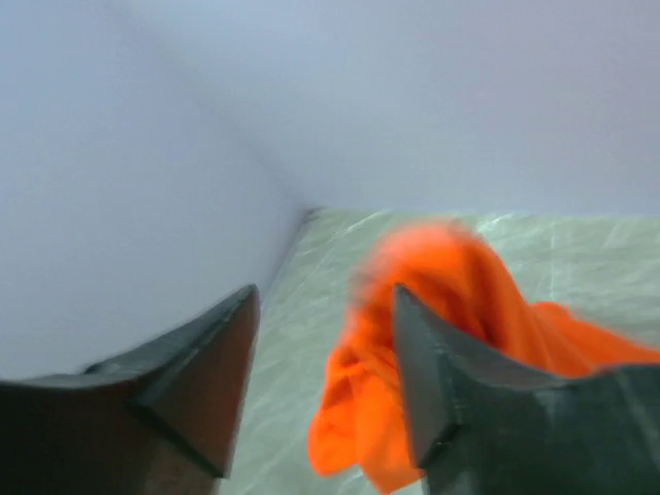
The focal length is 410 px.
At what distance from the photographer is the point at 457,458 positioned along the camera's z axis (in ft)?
0.235

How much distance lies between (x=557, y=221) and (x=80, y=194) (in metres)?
0.774

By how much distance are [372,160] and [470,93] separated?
0.243 m

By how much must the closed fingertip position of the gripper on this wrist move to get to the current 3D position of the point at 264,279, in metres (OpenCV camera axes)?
(-0.167, 0.061, 0.798)

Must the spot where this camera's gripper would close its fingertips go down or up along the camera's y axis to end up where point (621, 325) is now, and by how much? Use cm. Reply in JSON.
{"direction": "down", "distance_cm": 8.5}

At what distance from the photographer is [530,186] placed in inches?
24.64

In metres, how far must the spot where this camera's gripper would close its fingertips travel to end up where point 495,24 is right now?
0.430

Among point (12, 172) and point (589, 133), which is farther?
point (12, 172)

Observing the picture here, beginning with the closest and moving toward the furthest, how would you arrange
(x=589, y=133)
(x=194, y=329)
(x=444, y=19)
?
1. (x=194, y=329)
2. (x=444, y=19)
3. (x=589, y=133)

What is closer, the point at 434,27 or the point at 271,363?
the point at 434,27

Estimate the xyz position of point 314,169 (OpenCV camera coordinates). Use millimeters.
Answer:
(-51, -160, 853)

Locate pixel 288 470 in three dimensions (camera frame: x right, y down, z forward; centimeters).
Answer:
(-8.1, 36.6, 65.4)

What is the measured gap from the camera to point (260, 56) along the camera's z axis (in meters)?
0.634

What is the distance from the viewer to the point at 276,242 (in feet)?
3.191

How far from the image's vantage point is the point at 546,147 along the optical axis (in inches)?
21.83

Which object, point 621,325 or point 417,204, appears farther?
point 417,204

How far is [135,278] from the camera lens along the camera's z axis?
2.391 ft

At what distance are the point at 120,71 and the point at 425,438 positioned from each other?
796 millimetres

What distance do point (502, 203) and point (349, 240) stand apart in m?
0.326

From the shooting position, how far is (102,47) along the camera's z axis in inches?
26.33

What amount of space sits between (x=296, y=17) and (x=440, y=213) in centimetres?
42.9

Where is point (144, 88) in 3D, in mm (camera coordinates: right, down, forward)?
(-350, -285, 726)

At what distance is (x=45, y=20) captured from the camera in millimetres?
608

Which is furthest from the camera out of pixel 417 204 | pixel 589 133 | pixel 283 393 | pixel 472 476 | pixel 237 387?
pixel 417 204

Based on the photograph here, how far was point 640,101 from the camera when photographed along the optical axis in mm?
448

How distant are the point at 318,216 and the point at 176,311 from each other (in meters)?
0.387

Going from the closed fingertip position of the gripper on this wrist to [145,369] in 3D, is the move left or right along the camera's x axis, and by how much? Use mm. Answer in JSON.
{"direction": "left", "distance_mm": 30}
